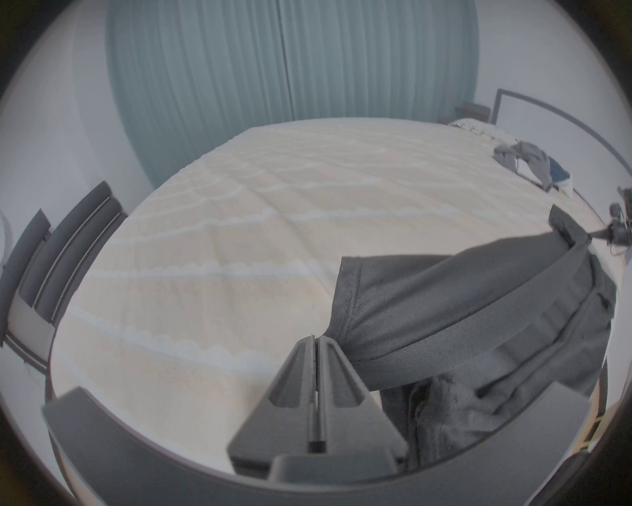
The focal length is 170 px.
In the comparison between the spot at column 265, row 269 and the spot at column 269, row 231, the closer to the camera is the spot at column 265, row 269.
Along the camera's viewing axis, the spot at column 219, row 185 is 0.292 m out.
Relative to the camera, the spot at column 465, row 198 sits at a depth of 0.201 m.
